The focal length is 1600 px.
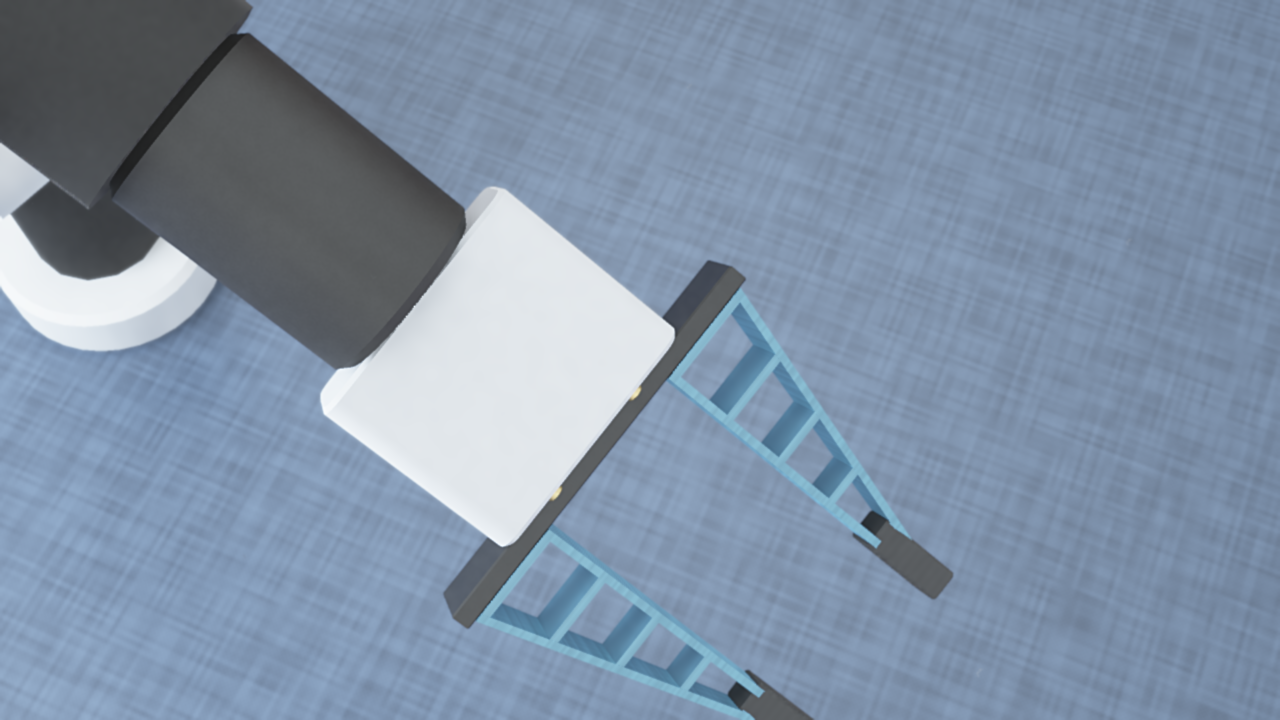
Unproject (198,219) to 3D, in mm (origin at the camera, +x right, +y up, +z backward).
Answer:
(-107, 34, -387)

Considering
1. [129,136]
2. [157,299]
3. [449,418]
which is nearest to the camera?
[129,136]

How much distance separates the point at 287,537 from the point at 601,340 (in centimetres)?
39.4

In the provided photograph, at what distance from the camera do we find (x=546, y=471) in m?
0.422

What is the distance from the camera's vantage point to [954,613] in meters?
0.751

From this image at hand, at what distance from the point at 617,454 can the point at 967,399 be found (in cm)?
17.7

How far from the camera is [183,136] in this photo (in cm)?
37.9

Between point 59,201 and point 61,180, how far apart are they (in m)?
0.364

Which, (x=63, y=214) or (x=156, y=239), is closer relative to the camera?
(x=63, y=214)

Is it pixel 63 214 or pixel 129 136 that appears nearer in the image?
pixel 129 136

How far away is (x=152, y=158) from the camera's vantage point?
0.380 metres

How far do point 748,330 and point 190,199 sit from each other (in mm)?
156

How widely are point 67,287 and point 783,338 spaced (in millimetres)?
357

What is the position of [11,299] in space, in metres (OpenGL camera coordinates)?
(-0.313, 0.030, -0.798)

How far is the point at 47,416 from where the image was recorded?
0.798 metres

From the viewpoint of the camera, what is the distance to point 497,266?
41.2 centimetres

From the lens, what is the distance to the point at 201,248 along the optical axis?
0.394 meters

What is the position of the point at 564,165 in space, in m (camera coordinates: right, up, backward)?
(-0.041, 0.104, -0.861)

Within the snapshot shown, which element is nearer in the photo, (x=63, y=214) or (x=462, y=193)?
(x=63, y=214)

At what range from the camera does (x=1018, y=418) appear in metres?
0.795

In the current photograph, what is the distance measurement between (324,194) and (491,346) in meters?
0.059

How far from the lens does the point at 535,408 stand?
41.9 centimetres

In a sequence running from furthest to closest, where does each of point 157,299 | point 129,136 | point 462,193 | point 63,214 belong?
point 462,193
point 157,299
point 63,214
point 129,136
